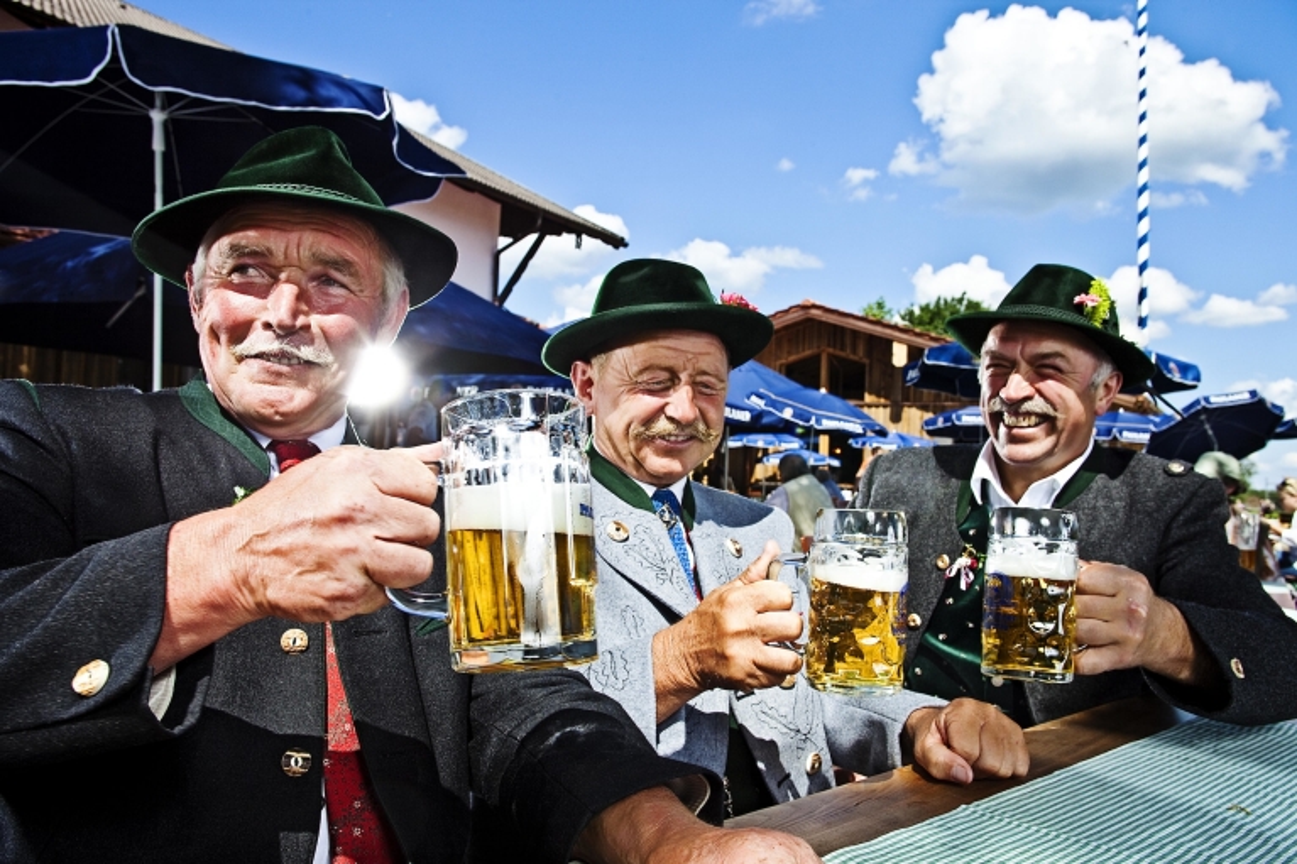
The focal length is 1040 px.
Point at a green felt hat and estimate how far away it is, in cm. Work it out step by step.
Position in the image: (298, 185)
Edges: (149, 215), (454, 246)
Apparent size = √((454 - 149)² + (246 - 215)²) = 307 px
Actual size ≈ 32.5 cm
Distance = focal length × actual size / apparent size = 1040 × 32.5 / 307 = 110.1 cm
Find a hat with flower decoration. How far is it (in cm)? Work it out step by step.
Position in the image: (658, 310)
Edges: (550, 337), (768, 318)
Apparent size = √((768 - 550)² + (337 - 318)²) = 219 px
Actual size ≈ 30.0 cm
Distance = focal length × actual size / apparent size = 1040 × 30.0 / 219 = 142.5 cm
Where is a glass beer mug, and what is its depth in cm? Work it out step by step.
Position in the image: (516, 535)
Edges: (516, 393), (516, 667)
Apparent size = 667 - 393 = 274 px
Actual size ≈ 19.6 cm
Distance = focal length × actual size / apparent size = 1040 × 19.6 / 274 = 74.4 cm
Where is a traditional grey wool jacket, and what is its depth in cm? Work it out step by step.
Position in the image: (704, 722)
Edges: (592, 455), (863, 773)
Apparent size = √((863 - 592)² + (773 - 455)²) = 418 px
Actual size ≈ 51.0 cm
Distance = focal length × actual size / apparent size = 1040 × 51.0 / 418 = 126.9 cm
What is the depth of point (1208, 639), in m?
1.162
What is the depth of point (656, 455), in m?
1.395
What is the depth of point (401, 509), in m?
0.737
